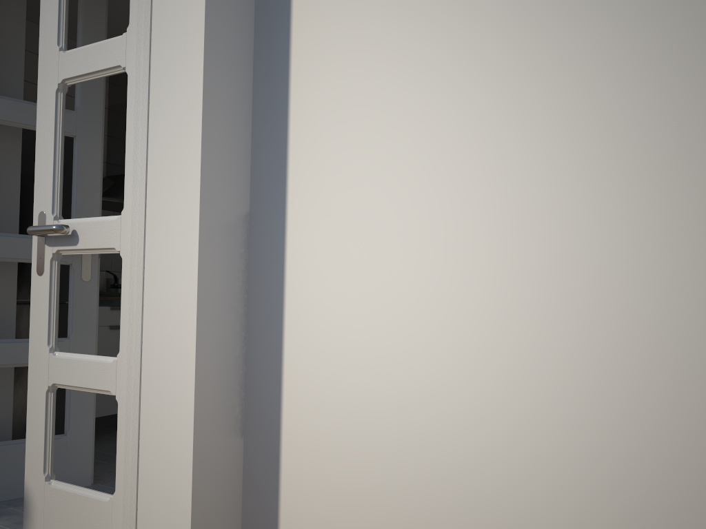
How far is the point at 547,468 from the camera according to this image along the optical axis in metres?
1.38

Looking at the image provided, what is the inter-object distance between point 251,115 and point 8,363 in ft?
5.13

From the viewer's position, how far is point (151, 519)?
1.69 metres

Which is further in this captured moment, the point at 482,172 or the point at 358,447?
the point at 358,447

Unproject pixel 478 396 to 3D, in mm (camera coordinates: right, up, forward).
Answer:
(300, -259, 1462)

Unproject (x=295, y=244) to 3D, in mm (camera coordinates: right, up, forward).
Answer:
(-164, 126, 1736)

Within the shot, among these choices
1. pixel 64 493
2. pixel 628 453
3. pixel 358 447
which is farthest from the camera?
pixel 64 493

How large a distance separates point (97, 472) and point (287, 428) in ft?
5.52

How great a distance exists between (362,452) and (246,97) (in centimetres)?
107

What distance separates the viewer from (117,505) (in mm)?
1842

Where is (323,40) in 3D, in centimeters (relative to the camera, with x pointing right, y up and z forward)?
(-8, 69, 171)

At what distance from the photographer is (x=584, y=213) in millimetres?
1356

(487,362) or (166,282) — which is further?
(166,282)

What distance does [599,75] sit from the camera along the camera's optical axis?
1347mm

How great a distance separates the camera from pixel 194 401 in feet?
5.34

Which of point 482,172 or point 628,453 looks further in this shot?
point 482,172

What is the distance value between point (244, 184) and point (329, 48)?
1.49 feet

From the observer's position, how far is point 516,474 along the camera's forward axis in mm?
1412

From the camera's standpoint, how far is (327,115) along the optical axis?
170 centimetres

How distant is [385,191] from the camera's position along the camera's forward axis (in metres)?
1.60

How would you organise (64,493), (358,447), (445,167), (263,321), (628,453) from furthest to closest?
(64,493), (263,321), (358,447), (445,167), (628,453)

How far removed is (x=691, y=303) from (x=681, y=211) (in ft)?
0.62

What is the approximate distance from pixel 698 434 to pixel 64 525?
184 cm
